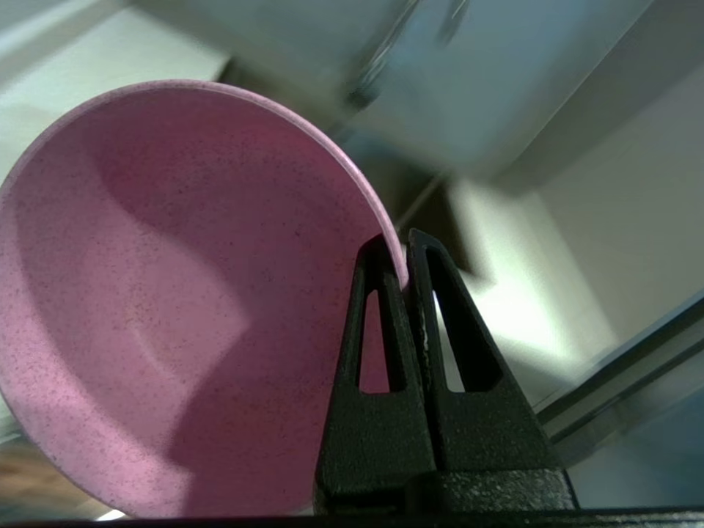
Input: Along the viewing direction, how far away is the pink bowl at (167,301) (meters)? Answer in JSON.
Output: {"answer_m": 0.17}
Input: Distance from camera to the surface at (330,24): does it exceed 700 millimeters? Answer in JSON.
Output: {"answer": true}
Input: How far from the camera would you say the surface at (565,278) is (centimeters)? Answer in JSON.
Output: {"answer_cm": 82}
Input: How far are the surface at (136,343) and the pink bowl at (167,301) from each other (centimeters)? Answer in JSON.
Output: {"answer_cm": 2}
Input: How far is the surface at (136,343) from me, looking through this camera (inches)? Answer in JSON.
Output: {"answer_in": 7}
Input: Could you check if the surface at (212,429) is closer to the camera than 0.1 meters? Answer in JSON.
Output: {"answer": false}
